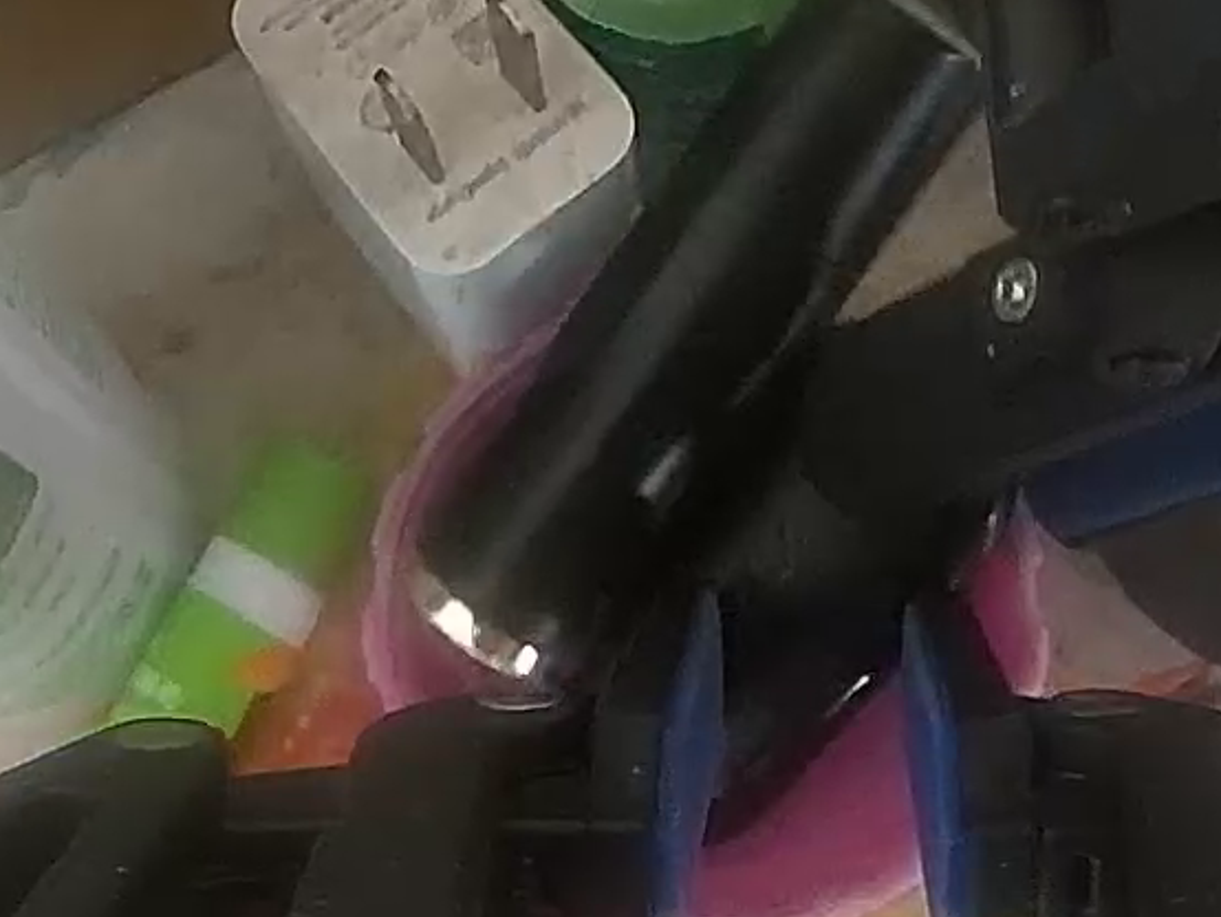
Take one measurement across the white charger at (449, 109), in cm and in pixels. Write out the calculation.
True span ~ 2.8 cm
Edges: (330, 203), (561, 23)
Span in pixels = sqrt((561 - 330)**2 + (203 - 23)**2) = 293 px
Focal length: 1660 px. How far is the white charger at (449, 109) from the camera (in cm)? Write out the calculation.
Distance from the camera = focal length * true span / span in pixels = 1660 * 2.8 / 293 = 15.9 cm
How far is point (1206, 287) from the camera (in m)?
0.097
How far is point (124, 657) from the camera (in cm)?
16.1
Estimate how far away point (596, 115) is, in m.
0.155
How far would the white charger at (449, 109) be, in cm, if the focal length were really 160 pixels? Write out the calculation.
Distance from the camera = focal length * true span / span in pixels = 160 * 2.8 / 293 = 1.5 cm
